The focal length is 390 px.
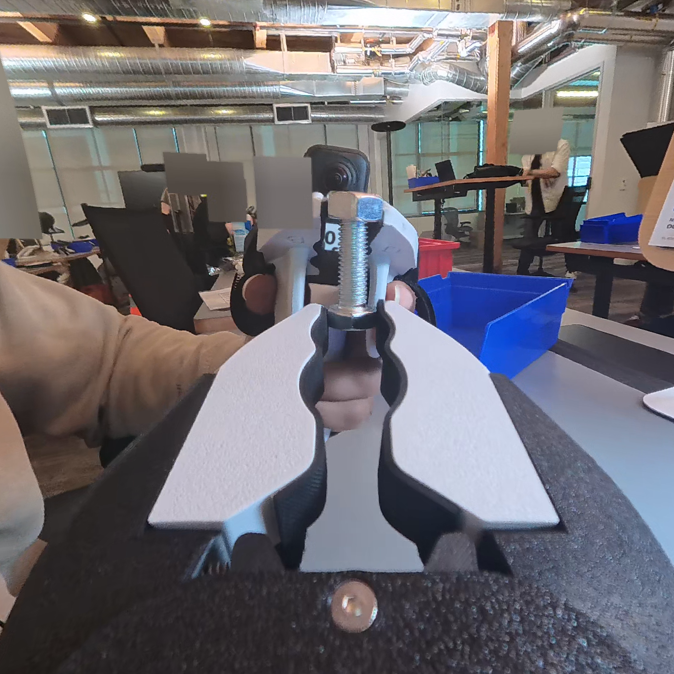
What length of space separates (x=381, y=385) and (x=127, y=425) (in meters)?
0.35

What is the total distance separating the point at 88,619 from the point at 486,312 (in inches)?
27.11

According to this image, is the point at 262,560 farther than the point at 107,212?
No

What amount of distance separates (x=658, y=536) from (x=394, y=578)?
30.5 centimetres

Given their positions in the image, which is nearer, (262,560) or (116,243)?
(262,560)

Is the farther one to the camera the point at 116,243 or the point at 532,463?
the point at 116,243

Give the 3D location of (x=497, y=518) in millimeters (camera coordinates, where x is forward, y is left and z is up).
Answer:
(63, -26, -30)

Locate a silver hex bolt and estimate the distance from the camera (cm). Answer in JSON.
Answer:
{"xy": [354, 265], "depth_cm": 12.6}

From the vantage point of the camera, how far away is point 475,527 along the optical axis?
62mm

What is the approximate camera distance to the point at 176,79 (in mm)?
5064

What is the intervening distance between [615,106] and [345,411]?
5.83 metres

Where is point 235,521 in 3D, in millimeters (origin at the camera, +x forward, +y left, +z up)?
(64, 16, -30)

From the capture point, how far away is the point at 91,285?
14.439 feet

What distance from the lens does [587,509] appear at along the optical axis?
63 mm

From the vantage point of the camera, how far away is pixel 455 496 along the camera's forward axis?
6.6 centimetres

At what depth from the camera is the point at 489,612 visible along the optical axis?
0.158ft

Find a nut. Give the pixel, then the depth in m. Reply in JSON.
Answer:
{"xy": [349, 318], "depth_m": 0.127}

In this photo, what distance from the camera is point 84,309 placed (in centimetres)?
36.9

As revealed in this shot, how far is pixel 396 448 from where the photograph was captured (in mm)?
75
